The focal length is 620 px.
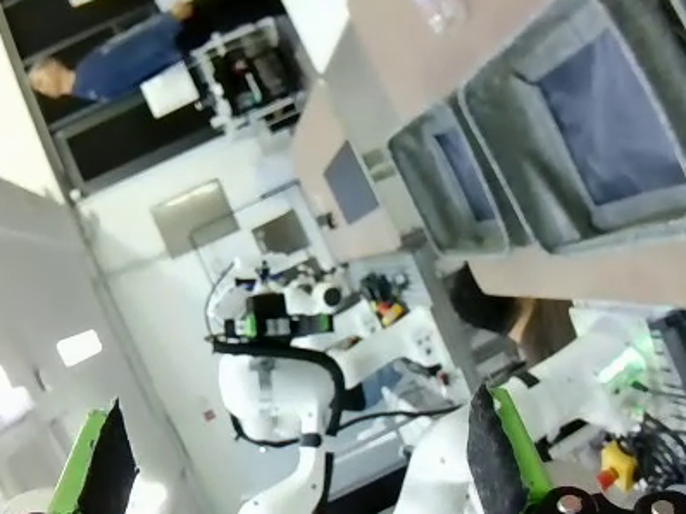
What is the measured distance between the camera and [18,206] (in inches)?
179.39

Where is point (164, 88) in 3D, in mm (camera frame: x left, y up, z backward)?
(1536, 1475, -5244)

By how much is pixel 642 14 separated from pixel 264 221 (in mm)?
6217

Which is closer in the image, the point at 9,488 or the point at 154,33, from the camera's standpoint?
the point at 9,488

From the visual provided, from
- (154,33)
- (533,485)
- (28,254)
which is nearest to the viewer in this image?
(533,485)

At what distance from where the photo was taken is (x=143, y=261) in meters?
6.248

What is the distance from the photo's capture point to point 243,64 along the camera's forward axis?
5.271 meters

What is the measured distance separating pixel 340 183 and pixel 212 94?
11.203ft

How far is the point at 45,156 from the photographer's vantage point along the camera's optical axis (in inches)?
225.82

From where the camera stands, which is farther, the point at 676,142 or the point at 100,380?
the point at 100,380

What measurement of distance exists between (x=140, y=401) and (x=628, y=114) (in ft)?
18.028

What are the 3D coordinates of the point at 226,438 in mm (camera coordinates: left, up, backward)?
(1177, -1894, -6314)

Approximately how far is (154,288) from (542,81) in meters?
6.015

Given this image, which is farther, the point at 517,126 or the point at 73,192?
the point at 73,192

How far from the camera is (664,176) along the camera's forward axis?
548mm

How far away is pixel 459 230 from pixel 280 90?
180.63 inches

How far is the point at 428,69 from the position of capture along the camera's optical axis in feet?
3.104

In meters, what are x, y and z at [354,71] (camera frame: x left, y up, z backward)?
(-0.039, 0.523, -1.743)

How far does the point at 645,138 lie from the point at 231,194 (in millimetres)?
6119

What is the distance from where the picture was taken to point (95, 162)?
615.8cm

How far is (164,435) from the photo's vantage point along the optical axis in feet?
18.442

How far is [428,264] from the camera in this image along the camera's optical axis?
6.737 ft

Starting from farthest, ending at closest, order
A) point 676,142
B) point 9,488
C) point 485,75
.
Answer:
point 9,488 > point 485,75 > point 676,142
